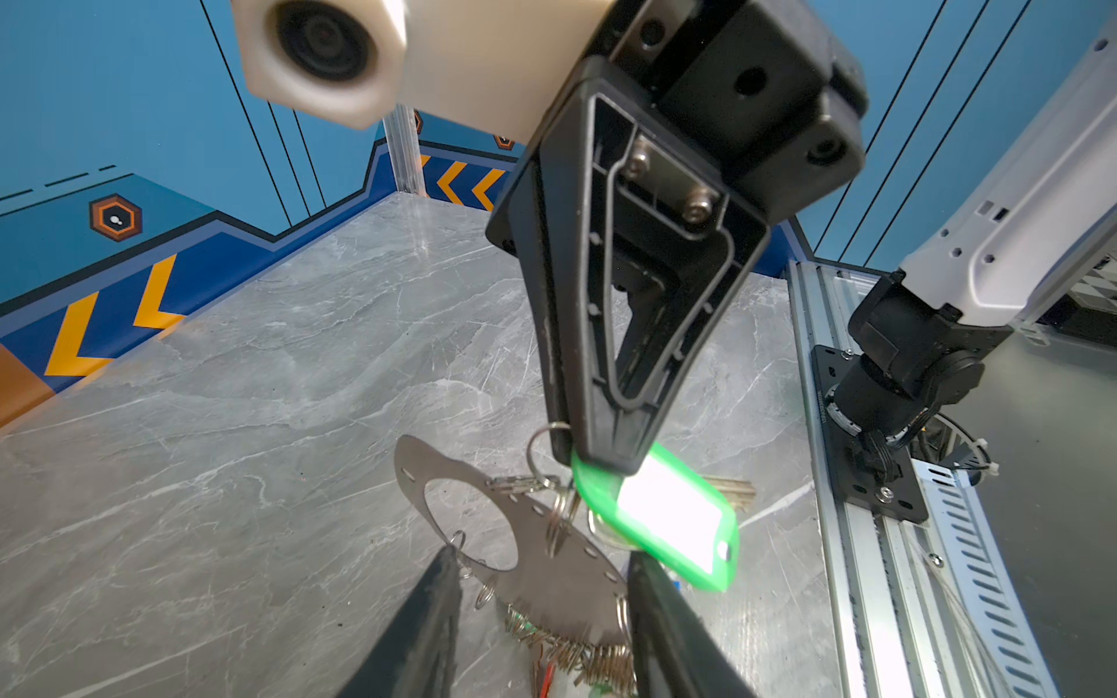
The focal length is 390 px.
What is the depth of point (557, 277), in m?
0.10
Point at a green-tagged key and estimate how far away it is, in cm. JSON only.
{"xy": [661, 507], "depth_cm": 8.9}
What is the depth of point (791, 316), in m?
0.53
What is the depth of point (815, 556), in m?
0.31
